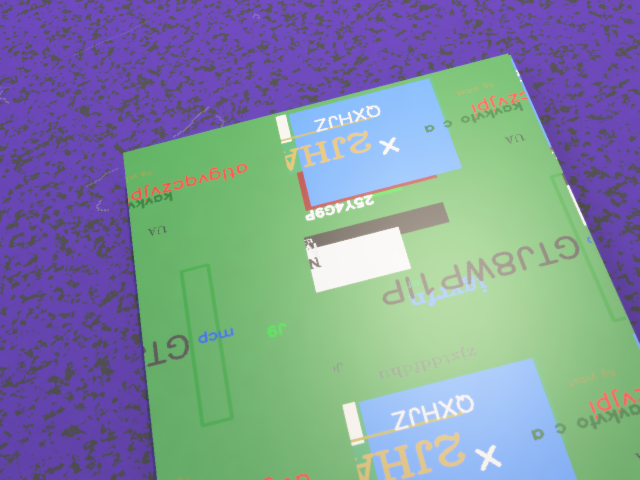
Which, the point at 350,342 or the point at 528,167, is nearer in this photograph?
the point at 350,342

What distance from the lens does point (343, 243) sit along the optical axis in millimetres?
412

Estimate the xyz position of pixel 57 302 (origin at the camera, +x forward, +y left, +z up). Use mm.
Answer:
(433, 97, -23)

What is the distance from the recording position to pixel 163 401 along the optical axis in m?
0.383

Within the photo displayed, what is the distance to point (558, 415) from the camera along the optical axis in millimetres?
355

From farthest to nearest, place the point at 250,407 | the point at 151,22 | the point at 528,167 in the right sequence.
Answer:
the point at 151,22, the point at 528,167, the point at 250,407

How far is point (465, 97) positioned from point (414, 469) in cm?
15.7

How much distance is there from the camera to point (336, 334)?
1.272 ft

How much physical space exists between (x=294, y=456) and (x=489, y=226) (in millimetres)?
106

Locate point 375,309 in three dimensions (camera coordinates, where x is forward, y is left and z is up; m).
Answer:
(0.391, -0.018, -0.023)

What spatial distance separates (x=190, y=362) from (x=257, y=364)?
23mm

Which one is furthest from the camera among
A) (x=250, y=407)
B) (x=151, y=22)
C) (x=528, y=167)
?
(x=151, y=22)

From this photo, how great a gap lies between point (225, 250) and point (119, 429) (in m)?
0.073

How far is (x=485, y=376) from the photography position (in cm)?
36.8

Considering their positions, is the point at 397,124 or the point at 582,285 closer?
the point at 582,285

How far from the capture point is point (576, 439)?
0.349 m

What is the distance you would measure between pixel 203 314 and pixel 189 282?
1.6cm

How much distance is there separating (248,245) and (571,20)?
0.169m

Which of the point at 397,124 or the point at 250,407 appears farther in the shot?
the point at 397,124

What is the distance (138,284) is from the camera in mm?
416

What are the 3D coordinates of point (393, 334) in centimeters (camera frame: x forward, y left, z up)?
(38.4, -2.4, -3.1)

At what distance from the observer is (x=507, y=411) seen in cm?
35.9

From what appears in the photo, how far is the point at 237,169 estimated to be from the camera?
17.44 inches
